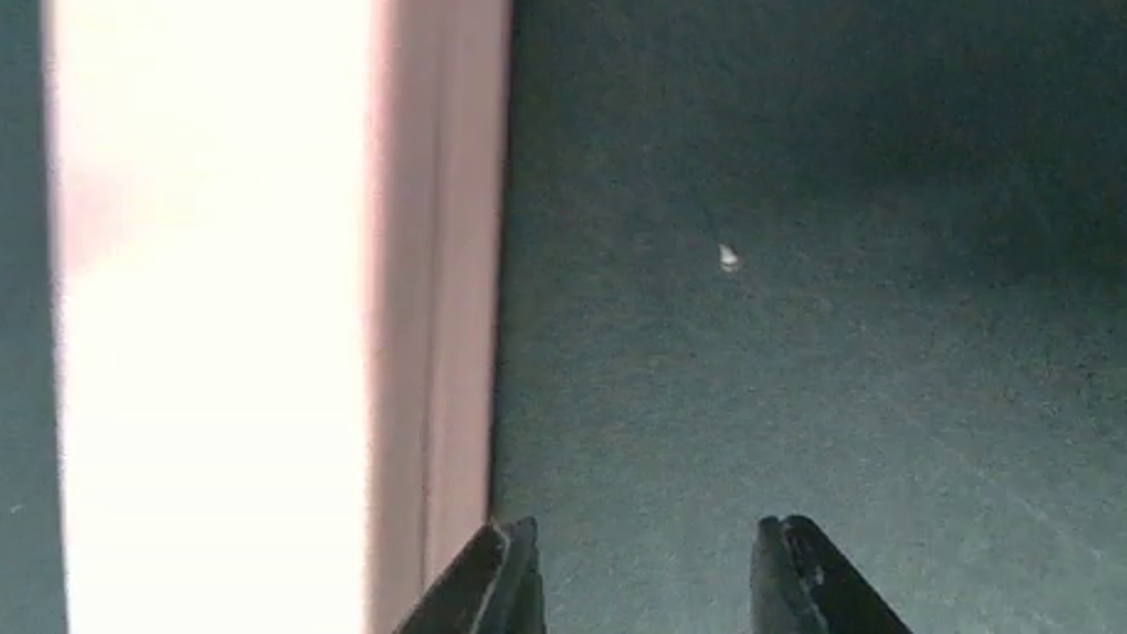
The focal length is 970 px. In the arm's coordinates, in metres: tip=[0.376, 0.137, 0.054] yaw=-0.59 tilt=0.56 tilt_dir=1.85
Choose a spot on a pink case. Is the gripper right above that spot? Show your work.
Pink case: pixel (274, 13)
Spot straight below the gripper: (782, 439)
Offset right in the image ≈ -0.062 m
Offset up in the image ≈ 0.060 m
Image right, in the arm's axes = (cos(yaw), sin(yaw)) = (cos(-0.59), sin(-0.59)) = (0.831, -0.556)
Image up, in the arm's axes = (-sin(yaw), cos(yaw)) = (0.556, 0.831)
Move = offset right * image right + offset up * image up = -0.062 * (0.831, -0.556) + 0.060 * (0.556, 0.831) = (-0.018, 0.084) m
Target = tip + move = (0.376, 0.137) + (-0.018, 0.084) = (0.358, 0.221) m
Distance to move = sqrt((-0.018)^2 + 0.084^2) = 0.086 m
Lined up (within 0.02 m)? 0.086 >= 0.02, so no
